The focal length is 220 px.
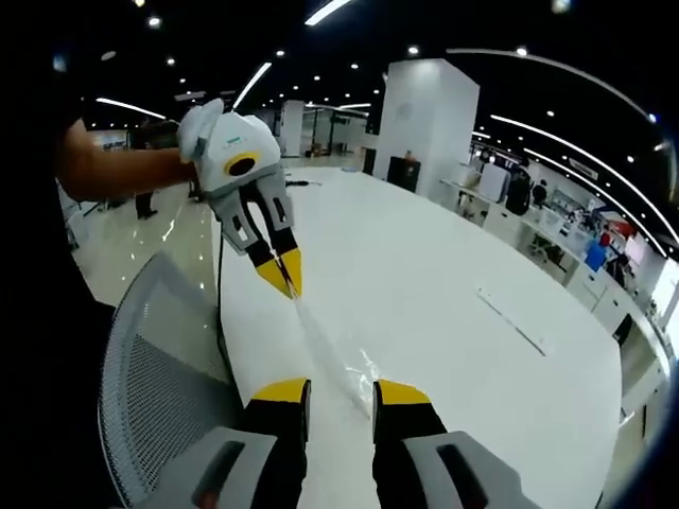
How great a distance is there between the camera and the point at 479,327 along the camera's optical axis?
420mm

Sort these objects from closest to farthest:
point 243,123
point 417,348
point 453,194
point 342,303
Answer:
point 243,123 → point 417,348 → point 342,303 → point 453,194

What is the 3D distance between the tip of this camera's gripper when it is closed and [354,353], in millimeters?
234

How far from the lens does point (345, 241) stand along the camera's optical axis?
0.664 metres

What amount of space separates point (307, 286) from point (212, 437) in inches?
16.75

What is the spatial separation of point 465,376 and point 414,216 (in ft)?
2.560

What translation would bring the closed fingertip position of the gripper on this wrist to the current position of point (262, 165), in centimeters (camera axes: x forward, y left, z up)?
(5.0, 8.1, 14.9)

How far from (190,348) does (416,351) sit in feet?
1.254

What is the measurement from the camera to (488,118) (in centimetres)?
316.1

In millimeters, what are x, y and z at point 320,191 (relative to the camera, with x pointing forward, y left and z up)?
(1097, 99, 406)

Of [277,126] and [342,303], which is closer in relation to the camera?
[342,303]

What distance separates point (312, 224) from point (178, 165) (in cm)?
55.6

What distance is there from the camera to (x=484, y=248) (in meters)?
0.791

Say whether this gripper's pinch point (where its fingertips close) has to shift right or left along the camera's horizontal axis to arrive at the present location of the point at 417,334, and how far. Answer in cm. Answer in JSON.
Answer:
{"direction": "right", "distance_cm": 13.4}

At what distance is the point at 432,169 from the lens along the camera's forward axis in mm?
2312

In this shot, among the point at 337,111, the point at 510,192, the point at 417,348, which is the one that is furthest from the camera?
the point at 337,111

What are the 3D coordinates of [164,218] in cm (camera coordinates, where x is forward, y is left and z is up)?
(254.5, 263.2, 77.5)

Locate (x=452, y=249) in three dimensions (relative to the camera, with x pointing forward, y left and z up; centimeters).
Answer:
(72.5, -39.9, 7.4)

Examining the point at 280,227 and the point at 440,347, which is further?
the point at 440,347

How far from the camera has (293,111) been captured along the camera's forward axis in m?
4.742

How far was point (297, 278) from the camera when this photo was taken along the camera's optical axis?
227 millimetres

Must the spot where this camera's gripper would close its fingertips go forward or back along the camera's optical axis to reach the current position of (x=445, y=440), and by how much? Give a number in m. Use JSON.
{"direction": "back", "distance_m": 0.079}

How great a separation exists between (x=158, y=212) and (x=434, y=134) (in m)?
4.185

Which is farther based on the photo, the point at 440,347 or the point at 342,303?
the point at 342,303

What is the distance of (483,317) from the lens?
44.7 centimetres

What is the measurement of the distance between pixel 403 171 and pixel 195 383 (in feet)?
9.002

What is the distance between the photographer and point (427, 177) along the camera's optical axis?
7.718ft
